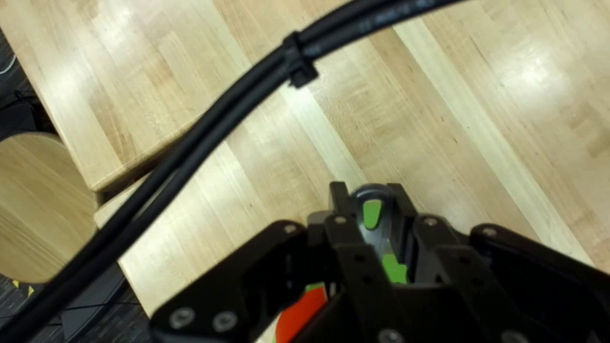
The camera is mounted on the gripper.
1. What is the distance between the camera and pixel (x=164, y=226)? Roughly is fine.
39 centimetres
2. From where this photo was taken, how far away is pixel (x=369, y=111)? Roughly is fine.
35 centimetres
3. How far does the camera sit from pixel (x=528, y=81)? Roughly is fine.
33 centimetres
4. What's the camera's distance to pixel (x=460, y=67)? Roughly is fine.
34 centimetres
